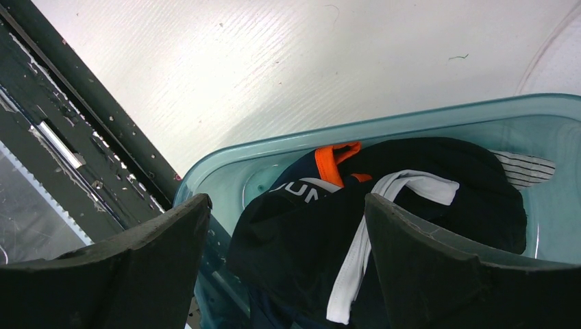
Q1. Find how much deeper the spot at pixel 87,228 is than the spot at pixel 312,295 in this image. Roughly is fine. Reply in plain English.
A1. My estimate is 14cm.

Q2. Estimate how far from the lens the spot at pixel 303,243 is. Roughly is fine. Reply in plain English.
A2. I'd say 23cm.

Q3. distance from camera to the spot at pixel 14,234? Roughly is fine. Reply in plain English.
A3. Estimated at 41cm.

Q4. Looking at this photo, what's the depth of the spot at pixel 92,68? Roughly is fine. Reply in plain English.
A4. The depth is 34cm.

